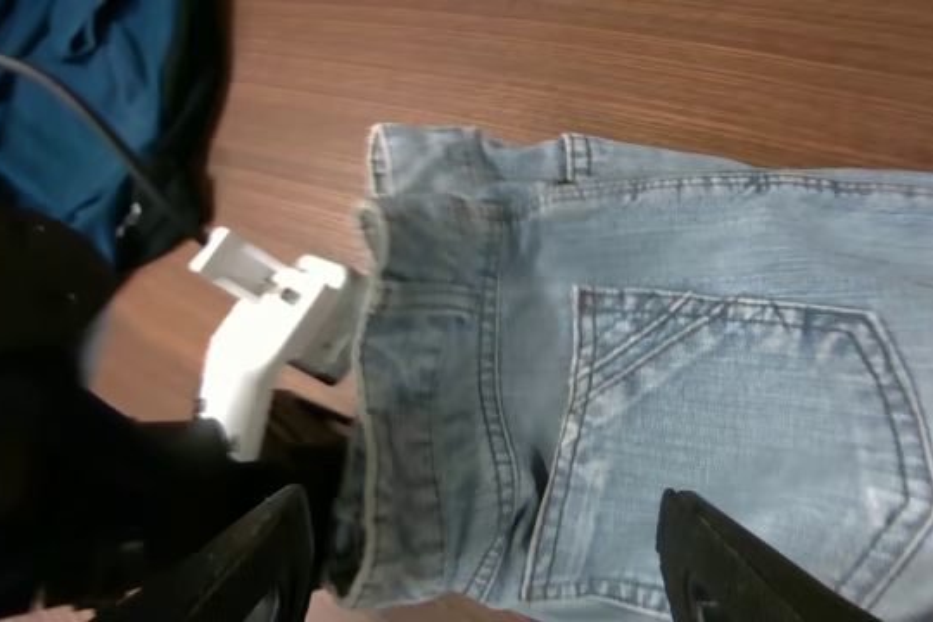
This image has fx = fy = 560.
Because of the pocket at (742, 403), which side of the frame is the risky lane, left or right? right
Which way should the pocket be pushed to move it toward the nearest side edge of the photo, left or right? right
